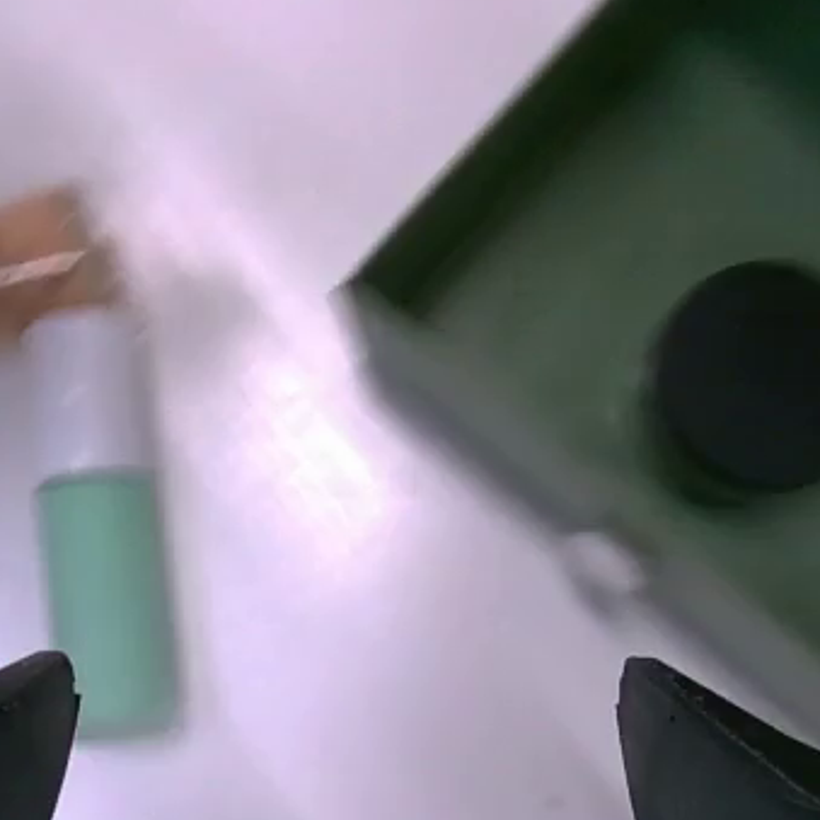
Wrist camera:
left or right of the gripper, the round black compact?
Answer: Right
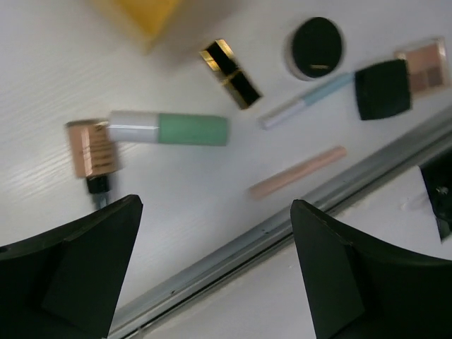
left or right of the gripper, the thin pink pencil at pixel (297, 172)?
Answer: Right
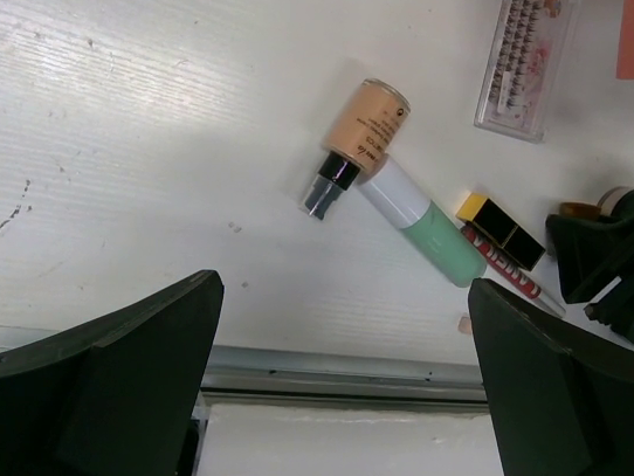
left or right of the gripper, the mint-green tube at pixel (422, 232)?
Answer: Right
